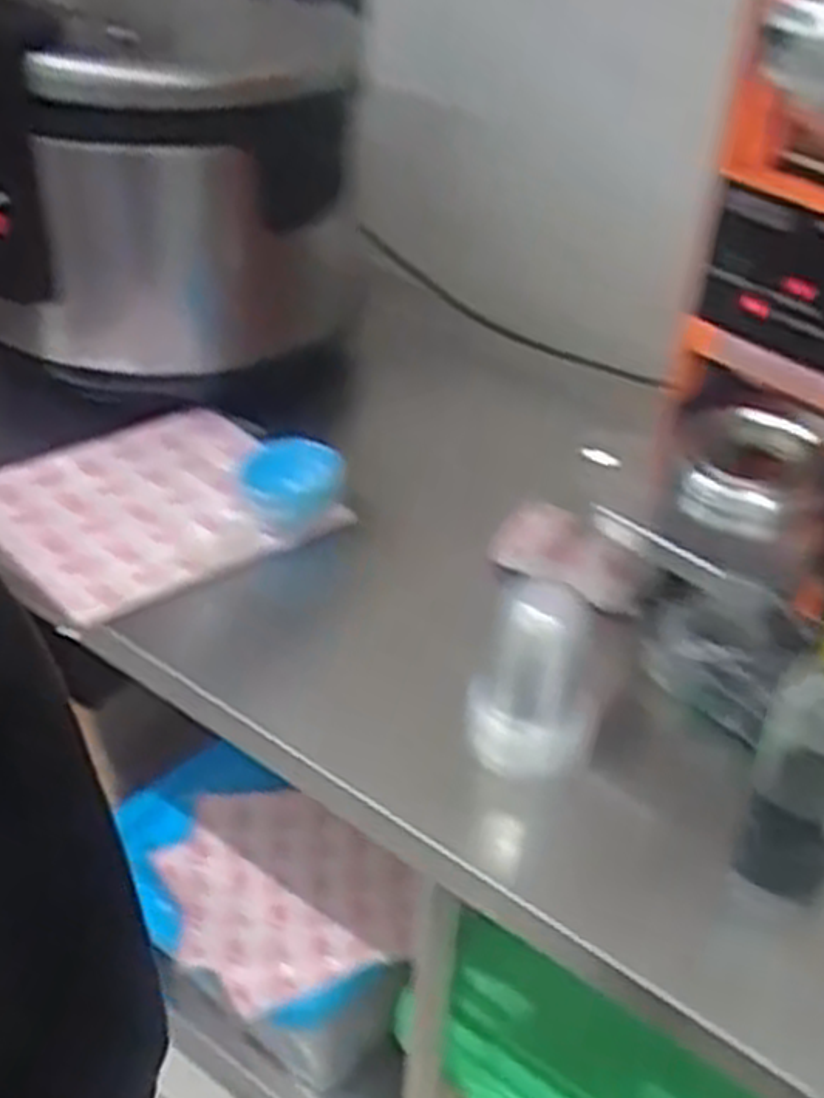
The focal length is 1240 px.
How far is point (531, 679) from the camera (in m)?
0.877
